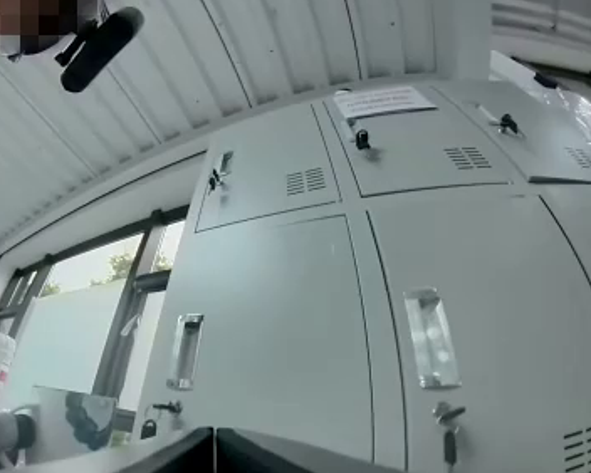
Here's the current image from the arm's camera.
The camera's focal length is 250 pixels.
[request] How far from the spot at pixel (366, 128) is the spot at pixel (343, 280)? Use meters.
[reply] 0.369 m
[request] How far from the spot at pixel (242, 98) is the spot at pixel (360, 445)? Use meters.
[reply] 1.855 m
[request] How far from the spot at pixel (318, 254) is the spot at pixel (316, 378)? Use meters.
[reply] 0.161 m
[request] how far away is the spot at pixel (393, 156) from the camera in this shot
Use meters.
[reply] 0.458 m
